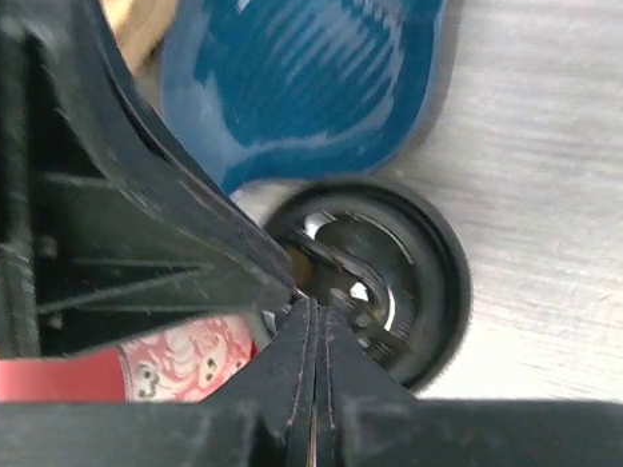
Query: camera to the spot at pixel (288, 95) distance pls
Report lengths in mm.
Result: Depth: 307mm.
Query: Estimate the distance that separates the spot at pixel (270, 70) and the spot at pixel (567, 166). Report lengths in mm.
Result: The distance is about 173mm.
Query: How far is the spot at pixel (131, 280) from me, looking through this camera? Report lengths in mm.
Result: About 141mm from the camera.
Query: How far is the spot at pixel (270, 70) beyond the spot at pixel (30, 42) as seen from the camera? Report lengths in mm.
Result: The gap is 228mm.
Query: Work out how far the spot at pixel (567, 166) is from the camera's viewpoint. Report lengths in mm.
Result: Depth: 265mm.
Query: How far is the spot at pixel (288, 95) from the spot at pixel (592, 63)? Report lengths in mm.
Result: Around 161mm.
